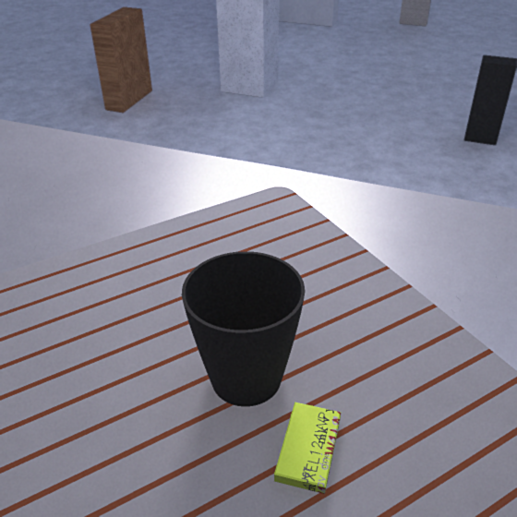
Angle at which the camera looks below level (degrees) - 38 degrees
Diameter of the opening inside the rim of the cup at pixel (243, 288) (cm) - 7 cm
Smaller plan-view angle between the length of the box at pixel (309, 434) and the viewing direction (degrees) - 16 degrees
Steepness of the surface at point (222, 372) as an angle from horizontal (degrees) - 80 degrees
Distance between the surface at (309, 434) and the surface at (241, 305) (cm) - 9 cm
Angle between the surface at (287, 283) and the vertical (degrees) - 7 degrees
